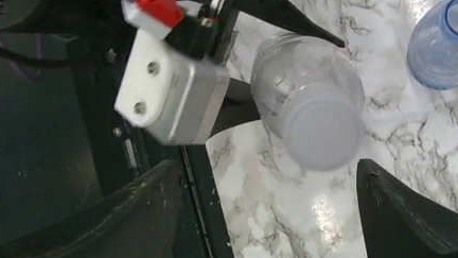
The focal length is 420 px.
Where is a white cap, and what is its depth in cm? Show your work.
Location: (322, 127)
Opposite edges: (321, 85), (321, 170)
Size in pixels = 170 − 85 = 85 px
Real size ≈ 3.3 cm
Distance = focal length × real size ÷ size in pixels = 420 × 3.3 ÷ 85 = 16.3 cm
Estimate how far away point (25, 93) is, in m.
0.573
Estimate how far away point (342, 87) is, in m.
0.164
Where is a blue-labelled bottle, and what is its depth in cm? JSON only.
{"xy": [450, 48], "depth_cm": 28.2}
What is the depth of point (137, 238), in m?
0.105
